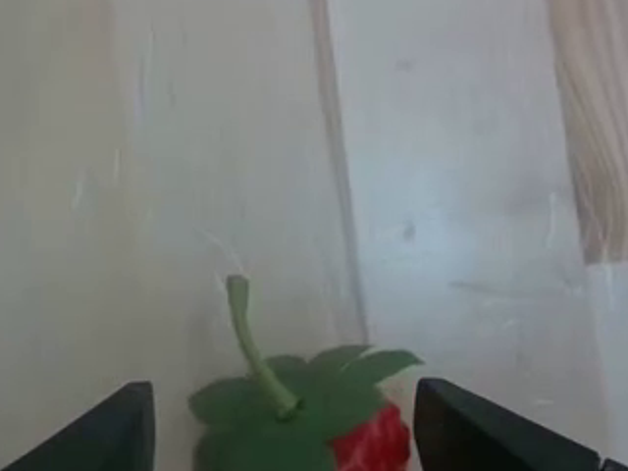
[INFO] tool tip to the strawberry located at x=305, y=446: 0.8 cm.
